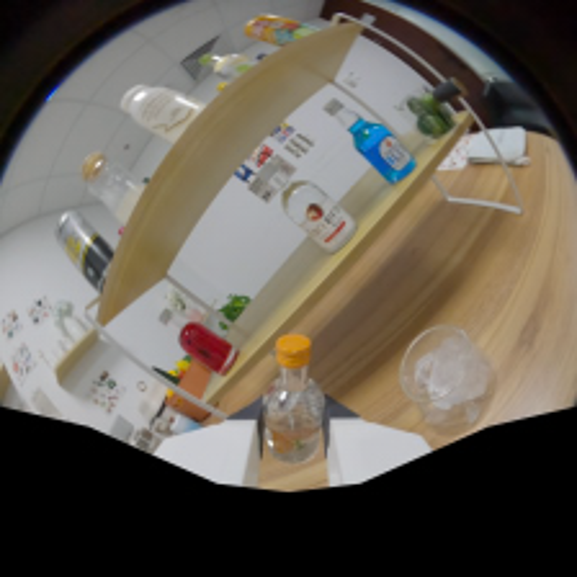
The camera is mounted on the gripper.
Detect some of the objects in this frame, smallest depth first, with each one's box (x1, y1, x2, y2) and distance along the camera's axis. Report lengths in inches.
- clear glass with ice: [399, 325, 495, 428], 5.3 in
- blue bottle: [325, 100, 417, 183], 6.1 in
- white bottle: [281, 180, 355, 252], 6.9 in
- red bottle: [180, 322, 240, 376], 8.8 in
- orange box: [165, 361, 211, 422], 26.2 in

